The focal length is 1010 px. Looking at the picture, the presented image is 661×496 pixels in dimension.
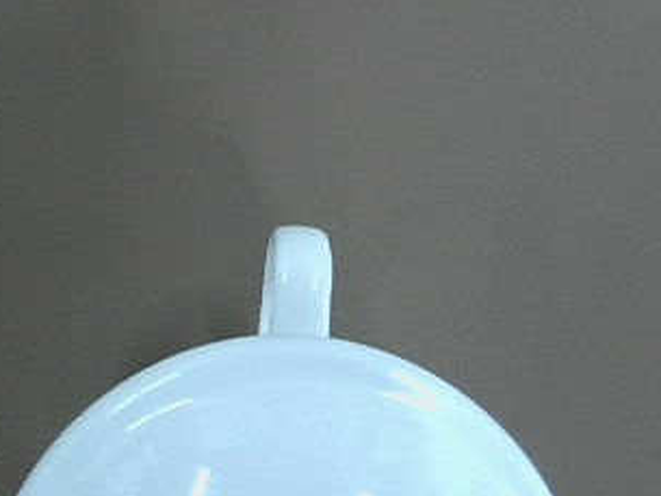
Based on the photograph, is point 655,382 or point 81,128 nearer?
point 81,128

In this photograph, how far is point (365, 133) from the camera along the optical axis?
323mm

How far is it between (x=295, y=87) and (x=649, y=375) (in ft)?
0.472

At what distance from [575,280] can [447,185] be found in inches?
1.98

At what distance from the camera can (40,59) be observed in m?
0.309

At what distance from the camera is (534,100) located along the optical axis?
0.329 metres

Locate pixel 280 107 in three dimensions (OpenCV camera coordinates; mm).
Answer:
(-16, -45, 319)

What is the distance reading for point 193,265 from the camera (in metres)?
0.316

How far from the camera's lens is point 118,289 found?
313mm

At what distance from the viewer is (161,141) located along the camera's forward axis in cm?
31.4

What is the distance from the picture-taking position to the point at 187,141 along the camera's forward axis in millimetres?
315

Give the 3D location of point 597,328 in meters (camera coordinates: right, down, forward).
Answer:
(0.084, 0.025, 0.333)

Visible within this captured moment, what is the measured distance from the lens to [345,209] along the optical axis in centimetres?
32.2

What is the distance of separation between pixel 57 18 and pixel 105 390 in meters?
0.119

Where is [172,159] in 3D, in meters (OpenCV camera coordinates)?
(-0.050, -0.028, 0.315)

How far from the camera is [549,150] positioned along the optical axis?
330mm

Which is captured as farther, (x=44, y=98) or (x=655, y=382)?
(x=655, y=382)

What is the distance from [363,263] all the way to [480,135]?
5.6 centimetres

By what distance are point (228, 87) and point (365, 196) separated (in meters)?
0.055

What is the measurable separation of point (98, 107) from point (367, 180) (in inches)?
3.49

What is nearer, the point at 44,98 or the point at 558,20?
the point at 44,98
